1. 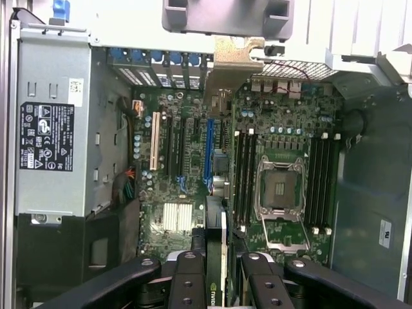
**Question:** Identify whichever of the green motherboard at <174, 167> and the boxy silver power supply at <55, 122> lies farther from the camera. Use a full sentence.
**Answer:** Comparing the green motherboard at <174, 167> with the boxy silver power supply at <55, 122>, the object at greater depth is the green motherboard.

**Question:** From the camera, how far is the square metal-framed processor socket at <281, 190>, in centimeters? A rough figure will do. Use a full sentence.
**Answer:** Measured from the camera, the square metal-framed processor socket at <281, 190> is 40 centimetres away.

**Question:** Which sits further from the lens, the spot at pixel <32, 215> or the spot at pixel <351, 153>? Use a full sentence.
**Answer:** Between the spot at pixel <351, 153> and the spot at pixel <32, 215>, the one lying at greater depth is the spot at pixel <351, 153>.

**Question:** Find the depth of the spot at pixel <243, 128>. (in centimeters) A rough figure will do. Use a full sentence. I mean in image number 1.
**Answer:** Looking through the camera, the spot at pixel <243, 128> is about 37 centimetres away.

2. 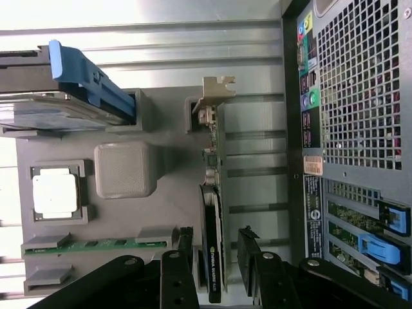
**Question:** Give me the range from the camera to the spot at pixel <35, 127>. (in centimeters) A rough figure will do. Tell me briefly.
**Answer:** The spot at pixel <35, 127> sits 22 centimetres from the camera.

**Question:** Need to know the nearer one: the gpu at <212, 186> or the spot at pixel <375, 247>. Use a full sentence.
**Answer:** The nearer to the camera, of the gpu at <212, 186> and the spot at pixel <375, 247>, is the spot at pixel <375, 247>.

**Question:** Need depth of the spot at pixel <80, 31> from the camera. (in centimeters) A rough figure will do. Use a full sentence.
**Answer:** The z-distance from the camera to the spot at pixel <80, 31> is 27 centimetres.

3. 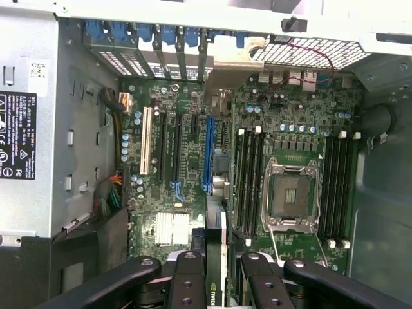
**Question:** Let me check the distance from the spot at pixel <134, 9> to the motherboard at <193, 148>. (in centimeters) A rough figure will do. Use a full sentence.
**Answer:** The distance of the spot at pixel <134, 9> from the motherboard at <193, 148> is about 19 centimetres.

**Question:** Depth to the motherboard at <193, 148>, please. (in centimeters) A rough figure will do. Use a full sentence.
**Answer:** In camera coordinates, the motherboard at <193, 148> has a depth of 34 centimetres.

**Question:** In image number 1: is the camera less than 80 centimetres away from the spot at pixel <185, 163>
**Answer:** yes

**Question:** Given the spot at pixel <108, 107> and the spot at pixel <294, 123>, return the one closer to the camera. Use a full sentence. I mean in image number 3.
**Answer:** The nearer to the camera, of the spot at pixel <108, 107> and the spot at pixel <294, 123>, is the spot at pixel <108, 107>.

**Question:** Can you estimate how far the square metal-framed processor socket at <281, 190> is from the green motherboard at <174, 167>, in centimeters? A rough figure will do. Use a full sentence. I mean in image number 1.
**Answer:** Measured point to point, the green motherboard at <174, 167> and the square metal-framed processor socket at <281, 190> are 17 centimetres apart.

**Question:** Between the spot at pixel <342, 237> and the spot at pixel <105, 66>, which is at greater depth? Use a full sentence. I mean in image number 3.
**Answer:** Seen from the camera, of the spot at pixel <342, 237> and the spot at pixel <105, 66> the further one is the spot at pixel <342, 237>.

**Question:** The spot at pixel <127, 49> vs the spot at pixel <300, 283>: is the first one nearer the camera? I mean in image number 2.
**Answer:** no

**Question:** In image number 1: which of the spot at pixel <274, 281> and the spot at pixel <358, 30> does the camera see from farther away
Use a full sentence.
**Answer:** From the camera's viewpoint, the farther of the spot at pixel <274, 281> and the spot at pixel <358, 30> is the spot at pixel <358, 30>.

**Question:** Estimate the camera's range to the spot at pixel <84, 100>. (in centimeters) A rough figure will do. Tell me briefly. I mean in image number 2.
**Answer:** The spot at pixel <84, 100> sits 13 centimetres from the camera.

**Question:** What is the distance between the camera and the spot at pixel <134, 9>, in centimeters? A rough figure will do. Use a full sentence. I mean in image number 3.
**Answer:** Judging by eye, the spot at pixel <134, 9> is 18 centimetres from the camera.

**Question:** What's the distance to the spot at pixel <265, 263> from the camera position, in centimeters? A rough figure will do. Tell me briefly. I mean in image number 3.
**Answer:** The spot at pixel <265, 263> sits 10 centimetres from the camera.

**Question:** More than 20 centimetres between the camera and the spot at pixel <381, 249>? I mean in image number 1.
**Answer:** yes

